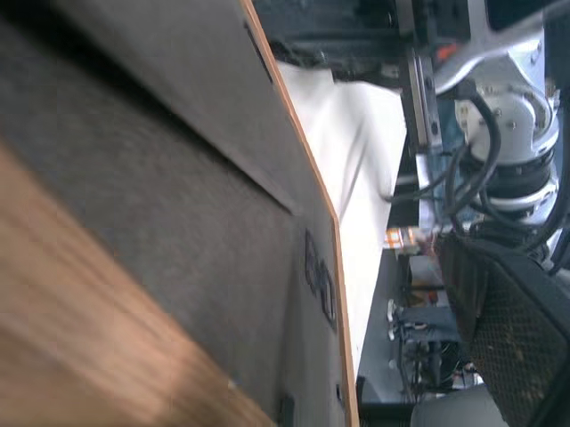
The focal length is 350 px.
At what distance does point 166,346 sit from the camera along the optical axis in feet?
0.319

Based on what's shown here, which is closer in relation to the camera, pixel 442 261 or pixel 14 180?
pixel 14 180

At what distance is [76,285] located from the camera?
0.253 ft

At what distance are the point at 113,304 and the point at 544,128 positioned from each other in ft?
0.924

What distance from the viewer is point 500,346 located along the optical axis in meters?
0.072

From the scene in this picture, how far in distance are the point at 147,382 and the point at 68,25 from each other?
0.092 meters

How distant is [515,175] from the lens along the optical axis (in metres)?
0.265

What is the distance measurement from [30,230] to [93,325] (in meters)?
0.025

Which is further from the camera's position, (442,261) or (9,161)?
(442,261)

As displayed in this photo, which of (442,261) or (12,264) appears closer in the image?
(12,264)

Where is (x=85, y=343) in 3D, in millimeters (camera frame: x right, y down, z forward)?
(-44, 29, 77)

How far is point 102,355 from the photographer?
8.0 cm

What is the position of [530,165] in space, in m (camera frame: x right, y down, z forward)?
(0.182, -0.036, 0.258)

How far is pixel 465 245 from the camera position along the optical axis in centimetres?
8.4

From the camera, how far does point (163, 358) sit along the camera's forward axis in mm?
96

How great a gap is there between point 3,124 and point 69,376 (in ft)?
0.175

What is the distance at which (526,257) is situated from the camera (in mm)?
76

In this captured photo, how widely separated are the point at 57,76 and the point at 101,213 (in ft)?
0.111

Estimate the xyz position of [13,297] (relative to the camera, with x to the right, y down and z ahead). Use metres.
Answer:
(-0.051, 0.016, 0.065)

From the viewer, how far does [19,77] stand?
7.3 centimetres

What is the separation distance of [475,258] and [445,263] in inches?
0.55
